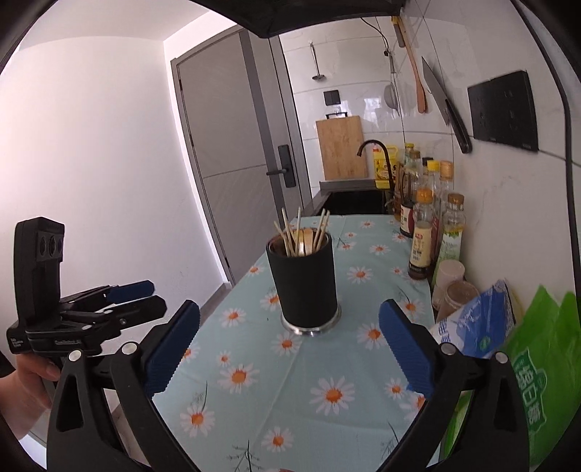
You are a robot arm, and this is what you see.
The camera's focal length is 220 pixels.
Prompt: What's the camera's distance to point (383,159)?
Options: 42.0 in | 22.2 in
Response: 42.0 in

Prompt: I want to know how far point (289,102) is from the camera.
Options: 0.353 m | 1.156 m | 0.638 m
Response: 1.156 m

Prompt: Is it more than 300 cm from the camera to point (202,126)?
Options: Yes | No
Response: No

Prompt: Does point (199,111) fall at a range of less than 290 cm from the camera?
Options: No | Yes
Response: Yes

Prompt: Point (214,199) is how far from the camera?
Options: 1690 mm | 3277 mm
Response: 1690 mm

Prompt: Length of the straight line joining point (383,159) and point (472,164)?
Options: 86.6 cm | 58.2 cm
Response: 86.6 cm

